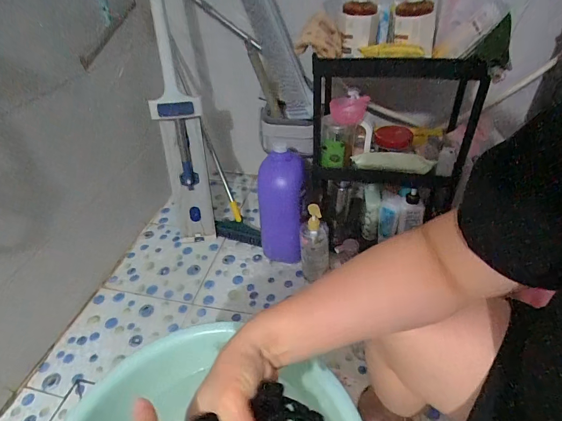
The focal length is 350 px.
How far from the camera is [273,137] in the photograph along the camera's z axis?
1042mm

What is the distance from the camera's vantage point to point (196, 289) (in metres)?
1.002

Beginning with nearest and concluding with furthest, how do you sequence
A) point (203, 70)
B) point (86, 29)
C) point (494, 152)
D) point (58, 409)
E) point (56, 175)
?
1. point (494, 152)
2. point (58, 409)
3. point (86, 29)
4. point (56, 175)
5. point (203, 70)

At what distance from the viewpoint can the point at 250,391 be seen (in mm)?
272

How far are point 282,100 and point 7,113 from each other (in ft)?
2.462

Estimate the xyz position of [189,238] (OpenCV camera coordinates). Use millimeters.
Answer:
(-299, 93, 1133)

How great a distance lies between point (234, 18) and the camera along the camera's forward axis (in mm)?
1049

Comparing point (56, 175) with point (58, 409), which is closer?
point (58, 409)

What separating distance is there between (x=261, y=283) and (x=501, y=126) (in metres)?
0.723

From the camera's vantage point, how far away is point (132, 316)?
3.086 feet

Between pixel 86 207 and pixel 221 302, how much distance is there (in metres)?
0.516

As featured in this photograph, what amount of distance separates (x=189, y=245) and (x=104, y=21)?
25.73 inches

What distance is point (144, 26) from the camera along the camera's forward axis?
0.848 m

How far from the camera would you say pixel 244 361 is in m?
0.284

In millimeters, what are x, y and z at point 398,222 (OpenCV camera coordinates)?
(343, 35, 1004)

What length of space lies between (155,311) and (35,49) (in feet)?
2.462

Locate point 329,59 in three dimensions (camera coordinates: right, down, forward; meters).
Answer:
(0.109, -0.342, 0.781)

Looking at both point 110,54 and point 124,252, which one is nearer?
point 110,54

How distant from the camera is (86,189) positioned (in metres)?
1.053

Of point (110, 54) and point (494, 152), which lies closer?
point (494, 152)

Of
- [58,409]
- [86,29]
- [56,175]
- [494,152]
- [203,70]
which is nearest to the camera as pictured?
[494,152]

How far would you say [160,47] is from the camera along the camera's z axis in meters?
0.871

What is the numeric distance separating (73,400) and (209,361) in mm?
526
